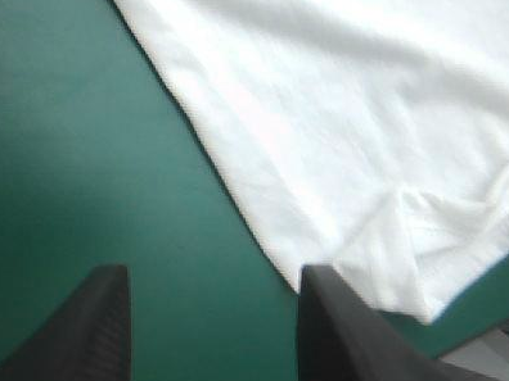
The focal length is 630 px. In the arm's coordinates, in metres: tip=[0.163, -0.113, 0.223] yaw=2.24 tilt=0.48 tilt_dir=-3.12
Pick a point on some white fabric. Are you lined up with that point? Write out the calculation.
White fabric: at (388, 46)
Where the gripper would land: (110, 226)
Offset right in the picture ≈ 0.132 m
Offset up in the picture ≈ 0.077 m
Picture right, in the arm's axes = (cos(yaw), sin(yaw)) = (cos(2.24), sin(2.24)) = (-0.620, 0.784)
Picture up, in the arm's axes = (-sin(yaw), cos(yaw)) = (-0.784, -0.620)
Move = offset right × picture right + offset up × picture up = 0.132 × (-0.620, 0.784) + 0.077 × (-0.784, -0.620) = (-0.142, 0.056) m
Goal = tip + move = (0.163, -0.113) + (-0.142, 0.056) = (0.021, -0.057) m
Distance to move = √((-0.142)² + 0.056²) = 0.153 m
Lined up (within 0.02 m)? 0.153 ≥ 0.02, so no
